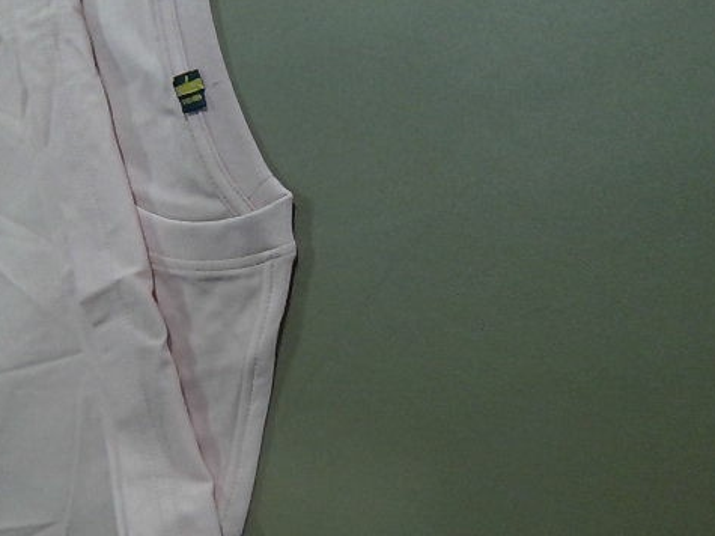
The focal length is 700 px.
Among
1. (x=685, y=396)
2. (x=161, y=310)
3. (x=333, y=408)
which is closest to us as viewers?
(x=685, y=396)

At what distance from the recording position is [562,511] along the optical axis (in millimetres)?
242

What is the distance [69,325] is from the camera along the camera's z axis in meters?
0.299

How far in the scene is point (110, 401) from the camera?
0.954 feet

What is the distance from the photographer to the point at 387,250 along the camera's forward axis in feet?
0.872

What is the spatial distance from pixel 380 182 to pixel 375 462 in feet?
0.349

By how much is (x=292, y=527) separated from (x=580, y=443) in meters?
0.113

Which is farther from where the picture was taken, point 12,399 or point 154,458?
point 12,399

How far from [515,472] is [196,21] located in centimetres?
22.0

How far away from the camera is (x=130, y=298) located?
0.291 meters

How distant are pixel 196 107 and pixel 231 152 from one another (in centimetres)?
2.5

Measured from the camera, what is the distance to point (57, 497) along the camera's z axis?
0.295m

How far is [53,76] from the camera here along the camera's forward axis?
0.311m

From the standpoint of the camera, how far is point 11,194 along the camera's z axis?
12.29 inches

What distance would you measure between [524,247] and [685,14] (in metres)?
0.097

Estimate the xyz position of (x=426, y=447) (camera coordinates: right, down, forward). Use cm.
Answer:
(2.6, 6.7, 25.6)

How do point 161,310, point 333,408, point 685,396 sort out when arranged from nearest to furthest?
point 685,396 < point 333,408 < point 161,310

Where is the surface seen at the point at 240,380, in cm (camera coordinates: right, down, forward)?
(-4.7, 4.5, 27.7)

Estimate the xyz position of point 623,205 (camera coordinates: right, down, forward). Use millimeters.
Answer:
(93, -22, 245)

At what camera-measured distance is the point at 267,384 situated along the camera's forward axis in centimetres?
27.4

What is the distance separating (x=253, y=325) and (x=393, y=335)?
57 mm

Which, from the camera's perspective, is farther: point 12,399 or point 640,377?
point 12,399

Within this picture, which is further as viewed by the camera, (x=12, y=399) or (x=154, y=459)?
(x=12, y=399)
